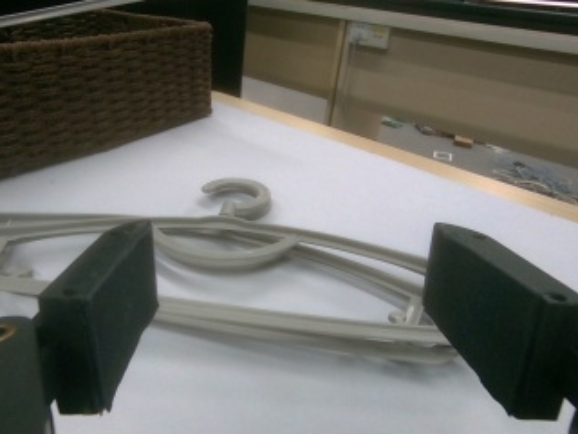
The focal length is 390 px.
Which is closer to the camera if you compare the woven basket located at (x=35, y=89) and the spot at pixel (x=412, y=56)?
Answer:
The woven basket located at (x=35, y=89)
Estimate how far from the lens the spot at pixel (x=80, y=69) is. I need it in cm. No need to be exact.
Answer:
39 centimetres
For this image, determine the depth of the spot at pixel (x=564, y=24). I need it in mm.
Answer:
1226 millimetres
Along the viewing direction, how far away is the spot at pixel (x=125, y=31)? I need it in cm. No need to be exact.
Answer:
60 centimetres
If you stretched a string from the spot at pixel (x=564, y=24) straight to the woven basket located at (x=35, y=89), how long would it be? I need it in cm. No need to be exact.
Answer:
143 centimetres
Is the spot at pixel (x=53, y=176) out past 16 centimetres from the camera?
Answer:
Yes
